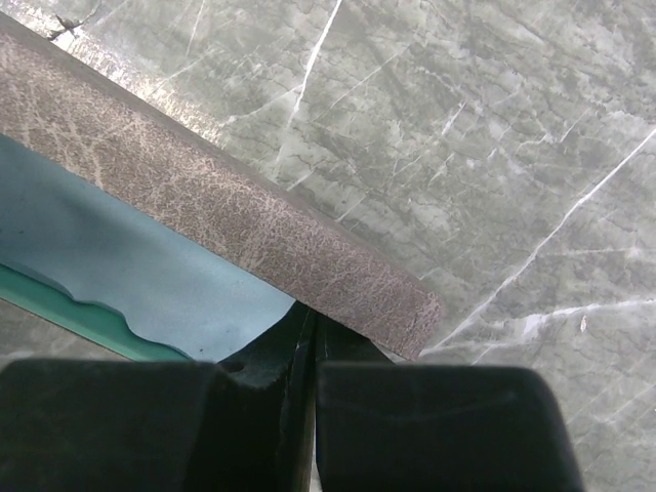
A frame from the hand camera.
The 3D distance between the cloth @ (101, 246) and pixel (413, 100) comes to 13.8 cm.
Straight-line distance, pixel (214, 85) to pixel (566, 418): 23.5 cm.
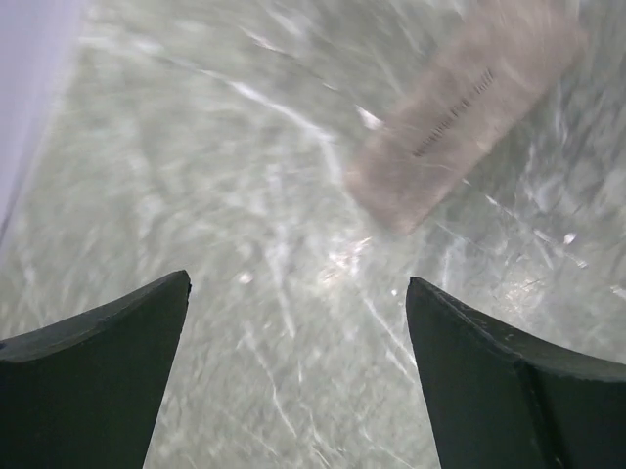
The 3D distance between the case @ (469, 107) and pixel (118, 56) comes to 31.9 cm.
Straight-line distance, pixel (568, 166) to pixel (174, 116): 31.9 cm.
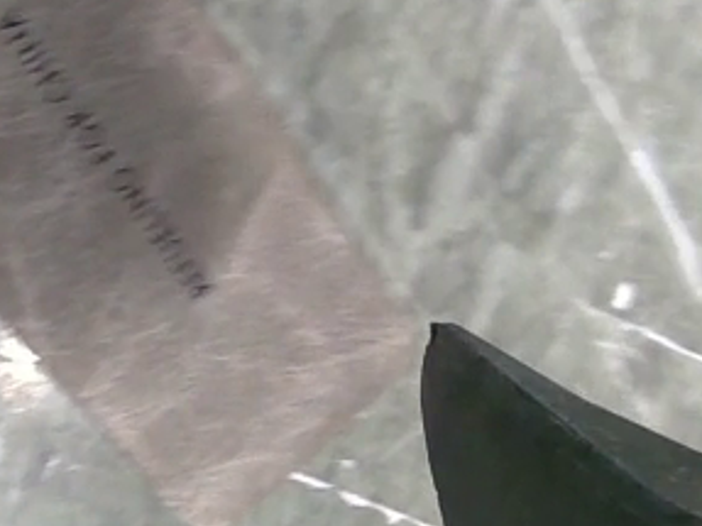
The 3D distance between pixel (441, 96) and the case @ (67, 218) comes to 11.1 cm.
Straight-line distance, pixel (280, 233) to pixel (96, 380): 4.7 cm.
